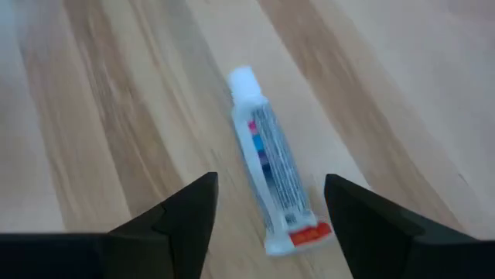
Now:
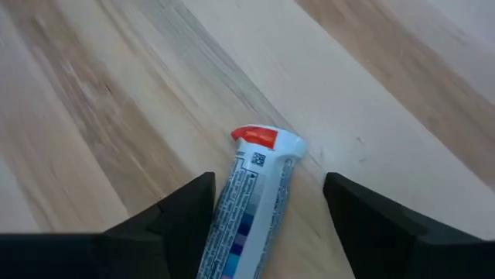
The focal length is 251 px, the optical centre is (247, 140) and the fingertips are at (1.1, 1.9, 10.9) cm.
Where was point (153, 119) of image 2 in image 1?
[157, 123]
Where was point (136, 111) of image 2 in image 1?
[147, 112]
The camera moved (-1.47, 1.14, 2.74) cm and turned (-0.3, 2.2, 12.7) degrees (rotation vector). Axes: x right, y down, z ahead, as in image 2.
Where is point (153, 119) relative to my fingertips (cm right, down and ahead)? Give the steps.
In image 1: (157, 123)
Lens distortion: small
Corrected for the turn = (157, 123) rotated by (0.3, -2.2, -12.7) degrees = (144, 143)
Shift in y = 143 - 119 = 24 px
Pixels from centre = 143 - 140 = 3 px
Depth = (focal length * move down - pixels from centre * move ahead) / shift = (251 * 1.14 - 3 * 2.74) / 24 = (286.14 - 8.22) / 24 = 277.92 / 24 = 11.6 cm
Right of the camera = (x - centre x) * depth / focal length = (153 - 247) * 11.6 / 251 = -4.3 cm
Down from the camera = (y - centre y) * depth / focal length = (119 - 140) * 11.6 / 251 = -1.0 cm
Offset = (right, down, depth) - fingertips = (-4.3, -1.0, 11.6) - (1.1, 1.9, 10.9) = (-5.4, -2.9, 0.7) cm
Is that point where the fingertips would close? no
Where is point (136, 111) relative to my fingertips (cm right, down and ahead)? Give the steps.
In image 1: (147, 112)
Lens distortion: small
Corrected for the turn = (147, 112) rotated by (0.3, -2.2, -12.7) degrees = (132, 134)
Shift in y = 134 - 111 = 23 px
Pixels from centre = 134 - 140 = -6 px
Depth = (focal length * move down - pixels from centre * move ahead) / shift = (251 * 1.14 - (-6) * 2.74) / 23 = (286.14 - (-16.44)) / 23 = 302.58 / 23 = 13.2 cm
Right of the camera = (x - centre x) * depth / focal length = (136 - 247) * 13.2 / 251 = -5.8 cm
Down from the camera = (y - centre y) * depth / focal length = (111 - 140) * 13.2 / 251 = -1.5 cm
Offset = (right, down, depth) - fingertips = (-5.8, -1.5, 13.2) - (1.1, 1.9, 10.9) = (-6.9, -3.4, 2.3) cm
Is that point where the fingertips would close? no
